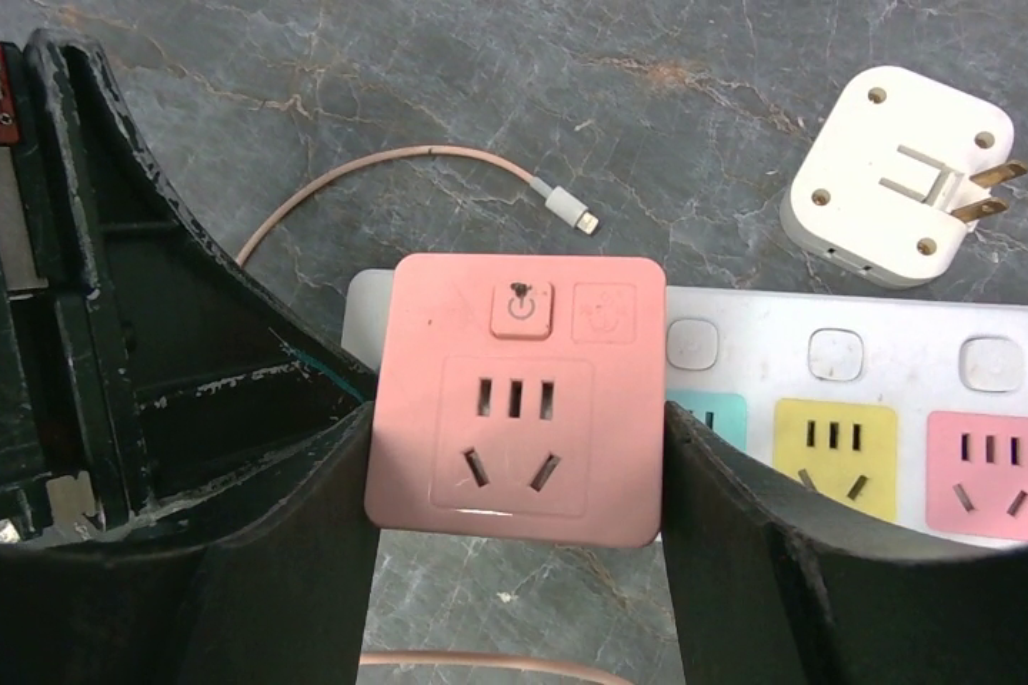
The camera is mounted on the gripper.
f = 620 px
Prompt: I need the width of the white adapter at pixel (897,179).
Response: 55 mm

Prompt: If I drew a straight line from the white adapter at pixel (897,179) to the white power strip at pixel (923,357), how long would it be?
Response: 62 mm

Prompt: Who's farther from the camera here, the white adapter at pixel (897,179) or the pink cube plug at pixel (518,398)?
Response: the white adapter

